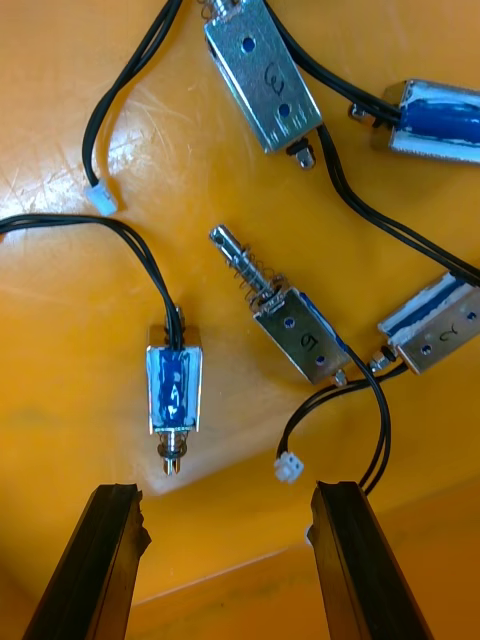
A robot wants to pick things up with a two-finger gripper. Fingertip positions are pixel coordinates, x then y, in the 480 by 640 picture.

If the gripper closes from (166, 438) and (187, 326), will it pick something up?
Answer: No

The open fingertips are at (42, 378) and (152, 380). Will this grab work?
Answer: No

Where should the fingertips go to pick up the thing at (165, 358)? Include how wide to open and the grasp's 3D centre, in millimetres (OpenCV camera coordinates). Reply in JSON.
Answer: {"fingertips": [[114, 379], [234, 379]], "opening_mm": 38, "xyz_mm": [-17, 22, 124]}

